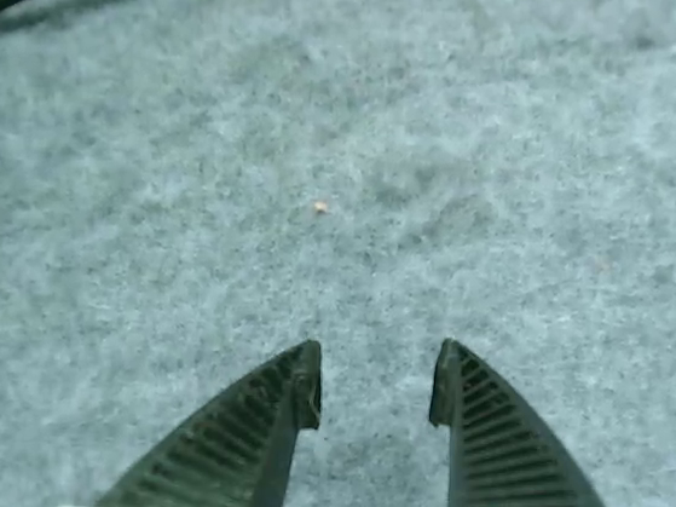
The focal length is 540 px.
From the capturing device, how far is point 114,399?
138 mm

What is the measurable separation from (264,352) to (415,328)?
0.127 feet

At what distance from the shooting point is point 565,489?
0.08 m

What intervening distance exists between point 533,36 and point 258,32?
0.07 meters

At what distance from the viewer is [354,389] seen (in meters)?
0.14

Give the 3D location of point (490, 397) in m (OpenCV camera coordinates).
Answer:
(0.029, 0.027, 0.102)

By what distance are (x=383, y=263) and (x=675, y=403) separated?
3.21 inches

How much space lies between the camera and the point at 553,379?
13.5cm

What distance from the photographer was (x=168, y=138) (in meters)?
0.15

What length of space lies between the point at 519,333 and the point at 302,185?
6.7cm

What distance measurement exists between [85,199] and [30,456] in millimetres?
65

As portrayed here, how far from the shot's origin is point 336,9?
150mm

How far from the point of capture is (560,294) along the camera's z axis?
13.7cm

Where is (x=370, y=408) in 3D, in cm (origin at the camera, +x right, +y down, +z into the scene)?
(0.8, 3.9, 13.7)

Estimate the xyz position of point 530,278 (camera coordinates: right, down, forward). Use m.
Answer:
(0.049, 0.006, 0.138)

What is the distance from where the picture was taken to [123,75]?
0.487 ft

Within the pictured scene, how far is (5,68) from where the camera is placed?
0.15 m

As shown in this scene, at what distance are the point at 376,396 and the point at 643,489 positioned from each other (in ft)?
0.23
